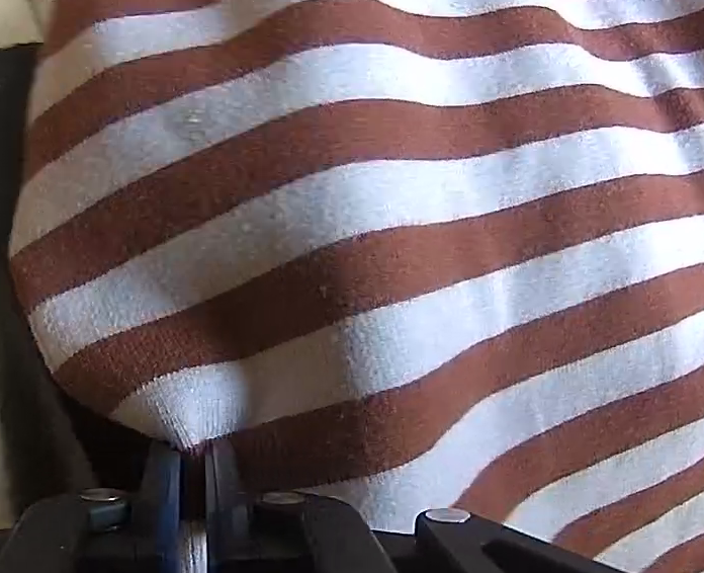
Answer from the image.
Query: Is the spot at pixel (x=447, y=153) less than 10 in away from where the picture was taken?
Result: yes
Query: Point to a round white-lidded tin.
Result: I can't answer that: there isn't a round white-lidded tin in the photo.
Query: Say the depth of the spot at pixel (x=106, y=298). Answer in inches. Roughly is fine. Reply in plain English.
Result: The distance between the lens and the spot at pixel (x=106, y=298) is 6 in.
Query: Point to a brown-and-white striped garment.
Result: (x=473, y=222)
